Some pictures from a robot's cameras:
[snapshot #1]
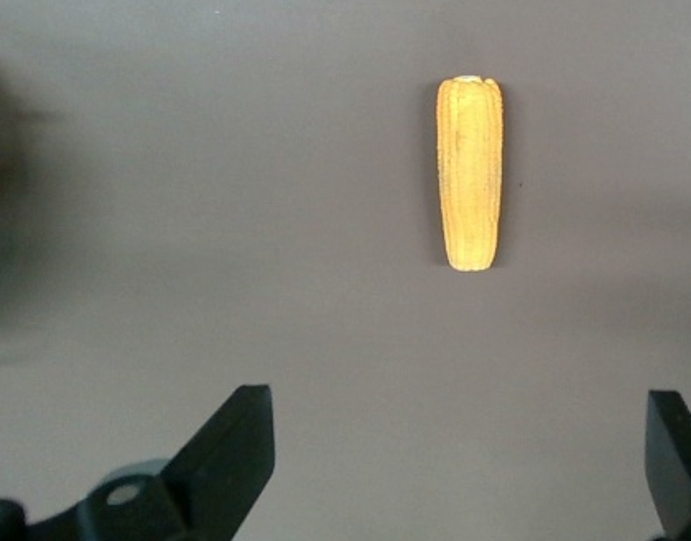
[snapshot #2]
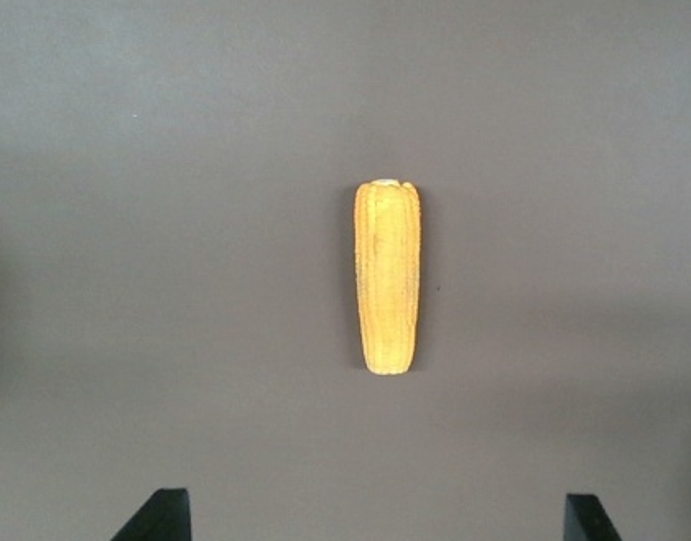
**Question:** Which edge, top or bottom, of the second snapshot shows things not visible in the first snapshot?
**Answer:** top

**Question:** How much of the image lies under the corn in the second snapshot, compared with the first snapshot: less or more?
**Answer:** less

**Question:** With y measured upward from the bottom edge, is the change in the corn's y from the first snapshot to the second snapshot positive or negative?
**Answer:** negative

